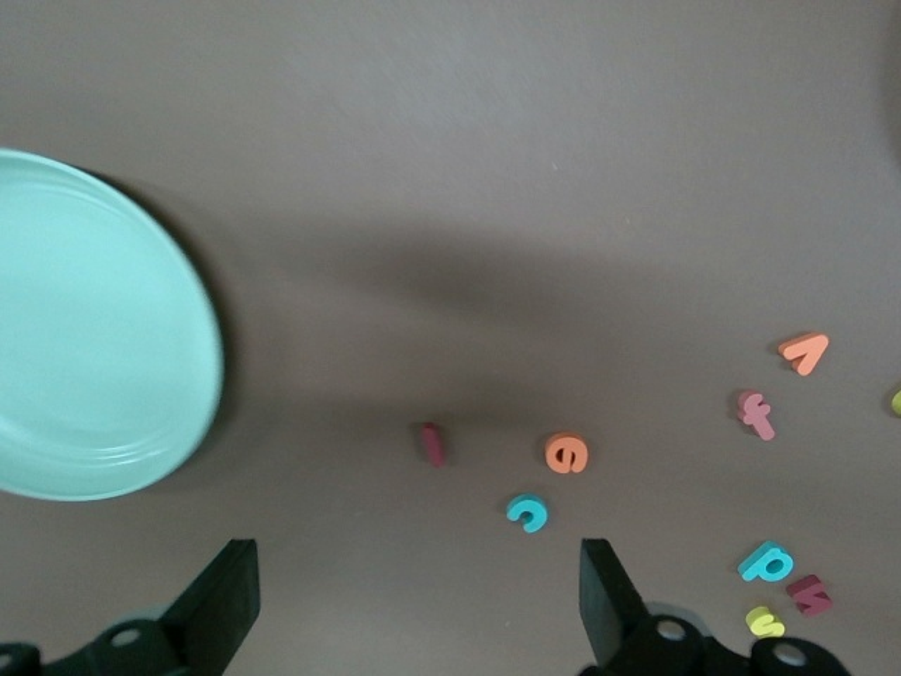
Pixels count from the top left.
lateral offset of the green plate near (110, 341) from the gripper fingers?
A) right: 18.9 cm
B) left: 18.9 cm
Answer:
B
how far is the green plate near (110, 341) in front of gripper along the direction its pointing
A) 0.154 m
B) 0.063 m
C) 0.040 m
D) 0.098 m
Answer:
A
